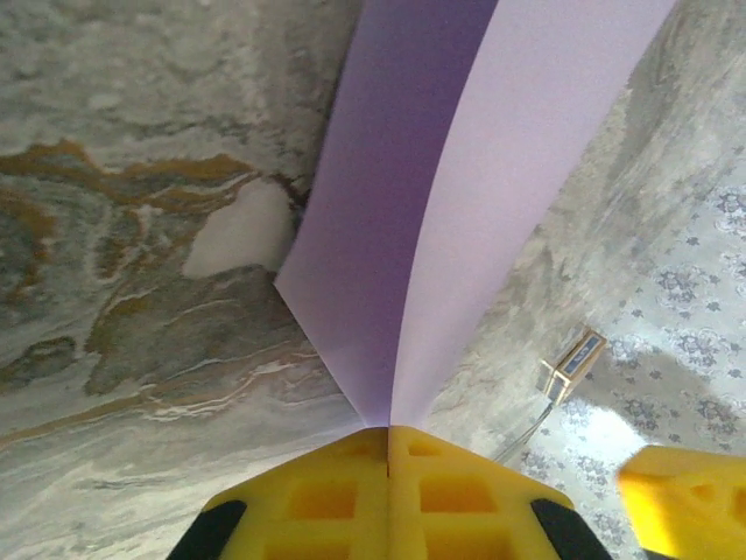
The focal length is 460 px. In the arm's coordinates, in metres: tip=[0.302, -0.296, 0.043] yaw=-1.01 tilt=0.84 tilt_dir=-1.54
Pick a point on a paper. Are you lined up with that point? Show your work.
Paper: at (508, 84)
Where the gripper would land, going straight down: (298, 364)
Offset right in the image ≈ 0.065 m
Offset up in the image ≈ 0.047 m
Image right, in the arm's axes = (cos(yaw), sin(yaw)) = (cos(-1.01), sin(-1.01)) = (0.532, -0.847)
Image up, in the arm's axes = (-sin(yaw), cos(yaw)) = (0.847, 0.532)
Move = offset right · image right + offset up · image up = 0.065 · (0.532, -0.847) + 0.047 · (0.847, 0.532) = (0.074, -0.030) m
New position = tip + move = (0.302, -0.296) + (0.074, -0.030) = (0.376, -0.326) m
Distance to move = √(0.074² + (-0.030)²) = 0.080 m
Lined up (within 0.02 m)? 0.080 ≥ 0.02, so no
